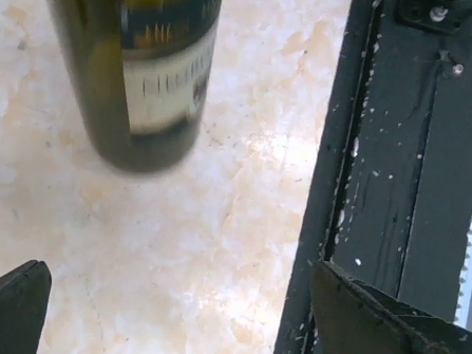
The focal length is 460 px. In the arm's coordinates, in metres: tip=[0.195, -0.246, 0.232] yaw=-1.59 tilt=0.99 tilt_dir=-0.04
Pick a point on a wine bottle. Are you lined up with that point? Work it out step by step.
Wine bottle: at (134, 7)
Going straight down, the gripper lands at: (165, 272)
Offset right in the image ≈ -0.016 m
Offset up in the image ≈ 0.089 m
Image right, in the arm's axes = (cos(yaw), sin(yaw)) = (cos(-1.59), sin(-1.59)) = (-0.019, -1.000)
Image up, in the arm's axes = (-sin(yaw), cos(yaw)) = (1.000, -0.019)
Move = offset right × image right + offset up × image up = -0.016 × (-0.019, -1.000) + 0.089 × (1.000, -0.019) = (0.089, 0.014) m
Target = tip + move = (0.195, -0.246) + (0.089, 0.014) = (0.284, -0.232) m
Length of the move = √(0.089² + 0.014²) = 0.090 m
Lined up (within 0.02 m)? 0.090 ≥ 0.02, so no
